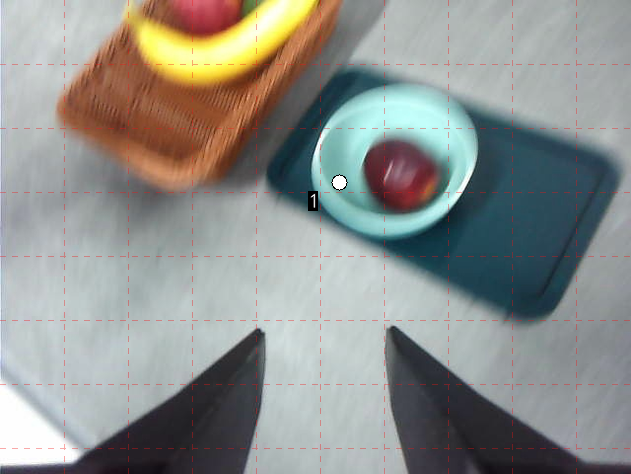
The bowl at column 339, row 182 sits 0.364 m from the camera.
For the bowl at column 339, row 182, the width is 0.121 m.
